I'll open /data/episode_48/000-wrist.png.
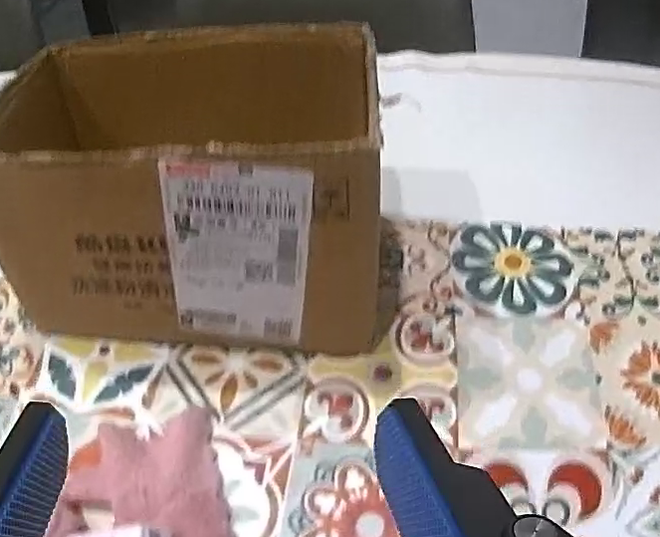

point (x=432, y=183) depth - 495 mm.
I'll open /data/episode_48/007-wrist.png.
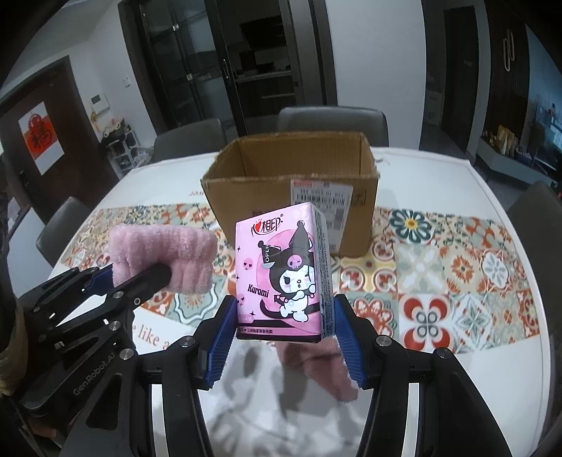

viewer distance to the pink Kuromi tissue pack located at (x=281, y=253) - 112 mm.
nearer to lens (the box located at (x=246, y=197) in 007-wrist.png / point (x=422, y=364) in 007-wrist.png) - Point (x=422, y=364) in 007-wrist.png.
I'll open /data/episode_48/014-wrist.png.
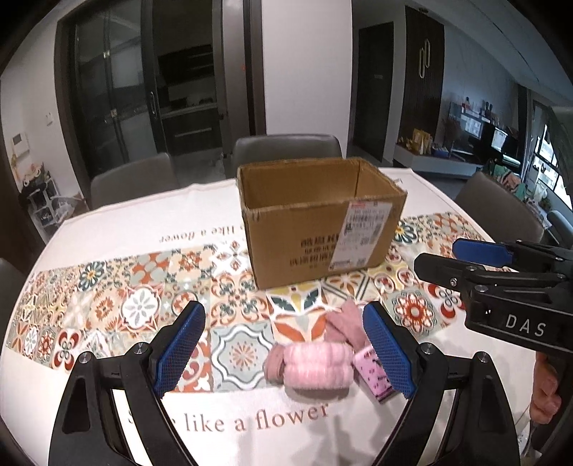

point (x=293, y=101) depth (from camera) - 1194 mm.
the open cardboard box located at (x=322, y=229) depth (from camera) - 283 mm.
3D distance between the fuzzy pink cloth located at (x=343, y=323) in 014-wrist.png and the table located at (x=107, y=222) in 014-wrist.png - 690 mm.
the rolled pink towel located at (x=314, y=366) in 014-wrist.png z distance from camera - 198 mm.
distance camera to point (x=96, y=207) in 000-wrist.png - 298 mm.
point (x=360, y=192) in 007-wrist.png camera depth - 237 mm.
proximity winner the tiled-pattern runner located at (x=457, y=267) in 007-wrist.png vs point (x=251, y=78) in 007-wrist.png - The tiled-pattern runner located at (x=457, y=267) in 007-wrist.png.
